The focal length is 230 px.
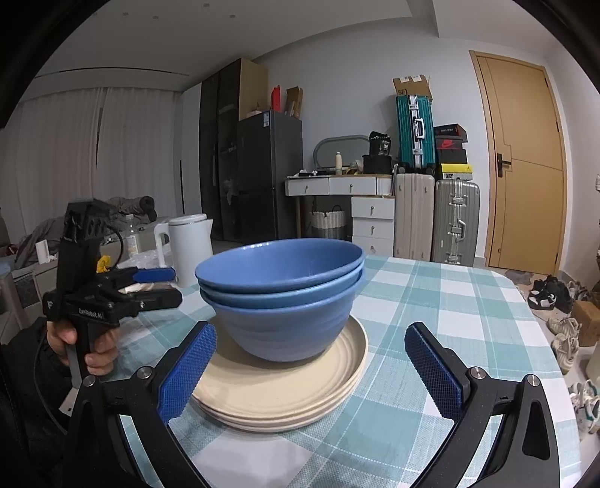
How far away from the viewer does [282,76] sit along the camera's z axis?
8.064 feet

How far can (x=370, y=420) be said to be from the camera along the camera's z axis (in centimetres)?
18.5

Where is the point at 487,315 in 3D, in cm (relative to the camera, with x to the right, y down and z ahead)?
(33.8, 10.9, 33.4)

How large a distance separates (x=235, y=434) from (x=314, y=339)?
0.13m

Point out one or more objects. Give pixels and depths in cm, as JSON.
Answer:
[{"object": "table", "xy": [449, 300], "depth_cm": 41.2}, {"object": "white kettle", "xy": [189, 247], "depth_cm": 72.5}]

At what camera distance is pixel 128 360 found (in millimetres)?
247

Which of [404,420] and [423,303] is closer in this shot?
[404,420]

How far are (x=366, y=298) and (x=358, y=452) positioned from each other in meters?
0.32

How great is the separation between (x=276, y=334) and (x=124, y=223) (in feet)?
7.24

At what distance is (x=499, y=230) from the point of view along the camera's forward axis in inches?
71.29

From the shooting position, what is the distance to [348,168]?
2092 millimetres

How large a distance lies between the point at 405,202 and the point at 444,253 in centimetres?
54.5

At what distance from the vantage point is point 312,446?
15.9 centimetres

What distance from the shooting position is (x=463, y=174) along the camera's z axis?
1.57m

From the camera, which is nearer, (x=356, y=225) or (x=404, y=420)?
(x=404, y=420)

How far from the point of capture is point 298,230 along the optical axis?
2557 mm

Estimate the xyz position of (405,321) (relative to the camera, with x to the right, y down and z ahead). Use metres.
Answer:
(0.162, 0.108, 0.360)

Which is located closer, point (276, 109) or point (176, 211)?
point (276, 109)
